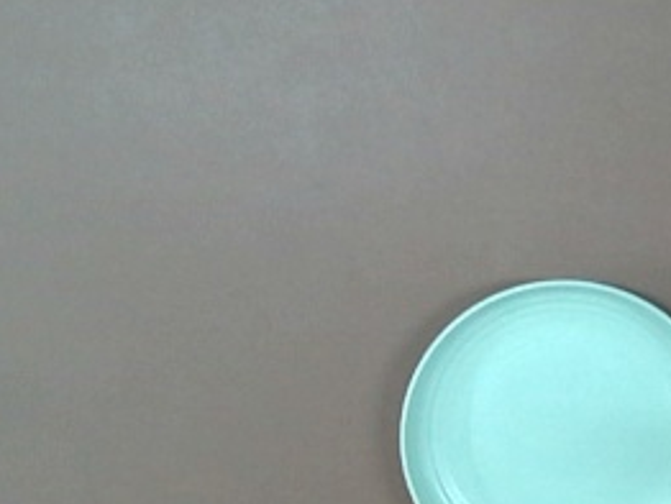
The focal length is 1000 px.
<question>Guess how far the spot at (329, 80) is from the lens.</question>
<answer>62 centimeters</answer>
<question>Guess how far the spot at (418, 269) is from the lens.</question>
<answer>61 centimeters</answer>
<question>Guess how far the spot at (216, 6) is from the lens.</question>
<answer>63 centimeters</answer>
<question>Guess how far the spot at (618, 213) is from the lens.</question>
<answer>58 centimeters</answer>
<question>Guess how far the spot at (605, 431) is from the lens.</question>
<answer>59 centimeters</answer>
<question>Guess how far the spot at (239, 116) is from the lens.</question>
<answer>63 centimeters</answer>
